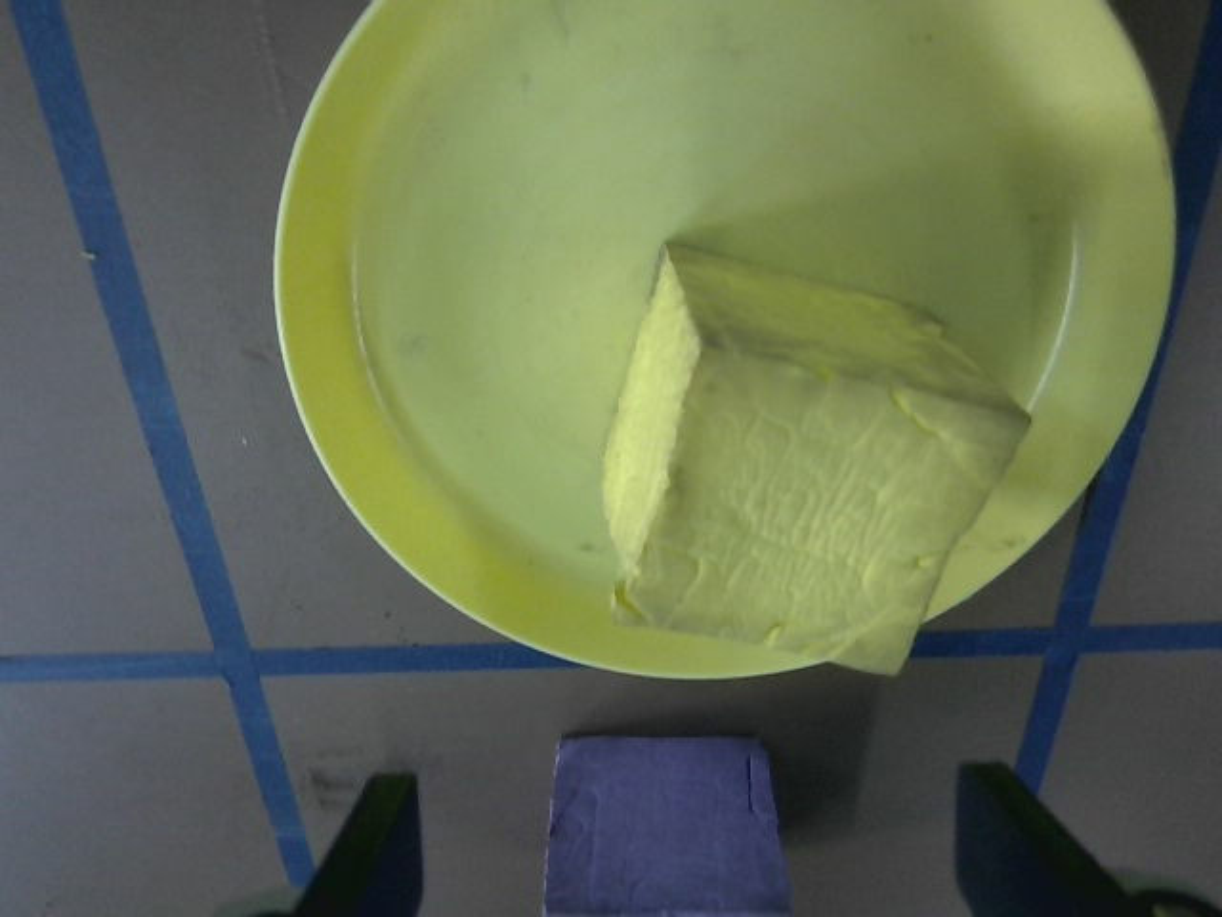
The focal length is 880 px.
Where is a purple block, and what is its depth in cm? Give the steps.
Location: (663, 822)
Opposite edges: (550, 827), (776, 827)
Size in the image = 776 - 550 = 226 px
Physical size ≈ 6.2 cm
Distance from the camera = focal length · physical size / size in the image = 880 · 6.2 / 226 = 24.1 cm
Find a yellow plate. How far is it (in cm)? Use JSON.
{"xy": [951, 157], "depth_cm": 18.8}
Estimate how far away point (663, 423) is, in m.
0.159
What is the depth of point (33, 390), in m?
0.214
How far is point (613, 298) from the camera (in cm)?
20.2
